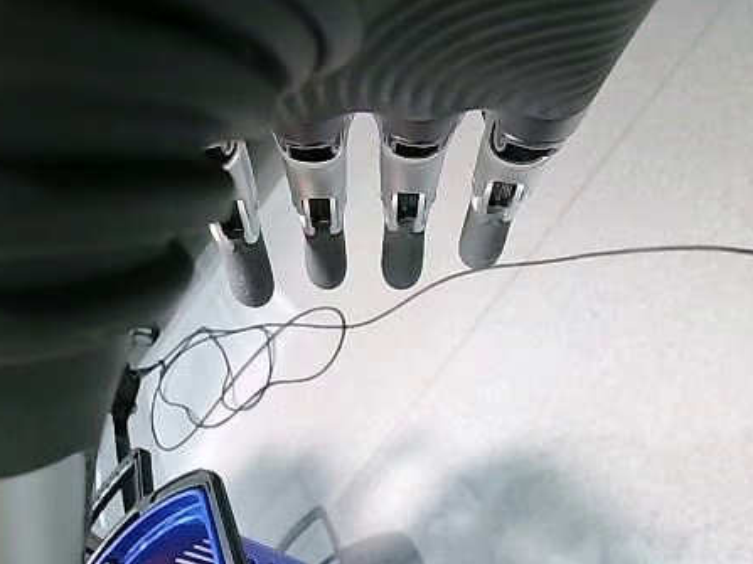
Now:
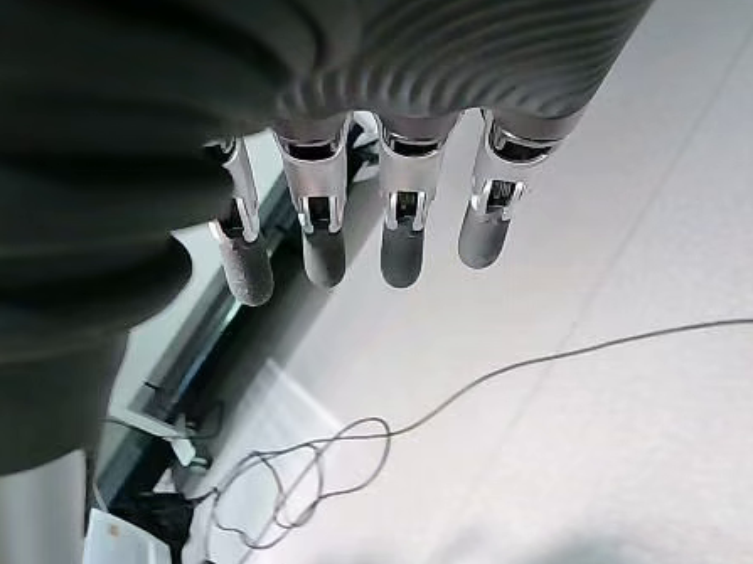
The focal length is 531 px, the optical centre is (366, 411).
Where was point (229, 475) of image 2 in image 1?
[177, 349]
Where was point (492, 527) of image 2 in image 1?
[438, 432]
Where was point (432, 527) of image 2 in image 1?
[379, 426]
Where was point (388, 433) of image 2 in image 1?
[344, 325]
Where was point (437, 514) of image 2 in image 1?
[385, 413]
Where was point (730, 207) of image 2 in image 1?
[737, 117]
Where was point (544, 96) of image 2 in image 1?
on the gripper
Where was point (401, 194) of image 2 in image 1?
on the gripper
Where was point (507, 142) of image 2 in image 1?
on the gripper
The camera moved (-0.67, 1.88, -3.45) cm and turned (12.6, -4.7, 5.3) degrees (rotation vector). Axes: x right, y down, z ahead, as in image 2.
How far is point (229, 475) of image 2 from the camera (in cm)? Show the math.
Same point in image 1: (177, 349)
Lens distortion: small
Corrected for the turn = (177, 349) rotated by (-12.6, 4.7, -5.3) degrees = (225, 482)
Shift in y = 482 - 475 = 7 px, too small to triangulate
Estimated depth: about 176.7 cm
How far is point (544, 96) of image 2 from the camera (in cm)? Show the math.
Same point in image 1: it moves with the camera, so can't triangulate
Estimated depth: about 8.4 cm
